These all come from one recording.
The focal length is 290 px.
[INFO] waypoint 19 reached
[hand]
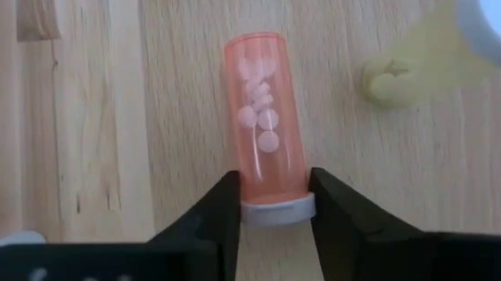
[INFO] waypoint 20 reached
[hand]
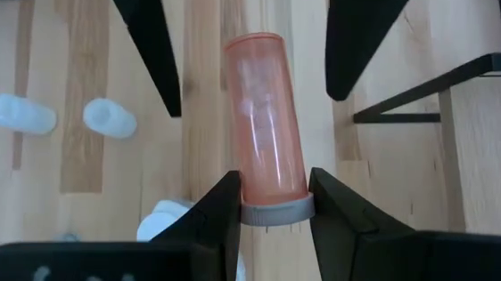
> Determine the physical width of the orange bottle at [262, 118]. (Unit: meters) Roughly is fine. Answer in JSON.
{"value_m": 0.02}
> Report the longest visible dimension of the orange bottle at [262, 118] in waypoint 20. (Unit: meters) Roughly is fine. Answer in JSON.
{"value_m": 0.07}
